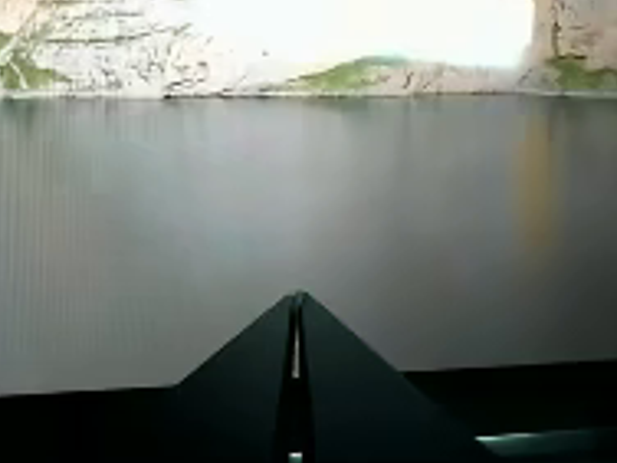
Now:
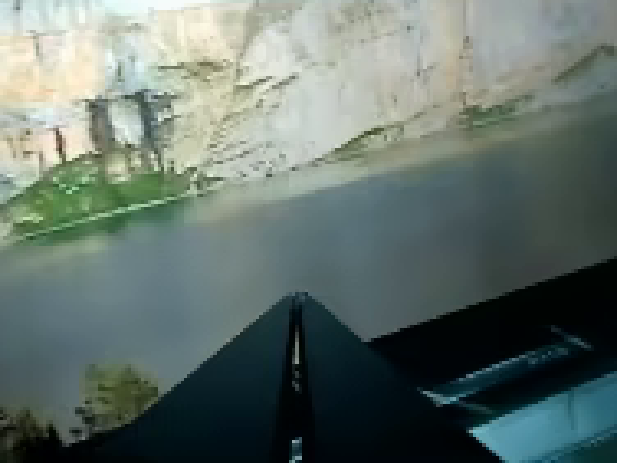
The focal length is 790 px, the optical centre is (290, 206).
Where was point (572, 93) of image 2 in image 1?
out of view
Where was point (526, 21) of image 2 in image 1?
out of view
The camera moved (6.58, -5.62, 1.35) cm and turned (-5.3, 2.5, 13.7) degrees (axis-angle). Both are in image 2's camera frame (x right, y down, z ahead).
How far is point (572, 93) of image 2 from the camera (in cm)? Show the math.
Match in image 1: out of view, so can't triangulate
Depth by eye ≈ 45.3 cm
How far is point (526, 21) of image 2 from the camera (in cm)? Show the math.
Match in image 1: out of view, so can't triangulate
Depth by eye ≈ 43.9 cm
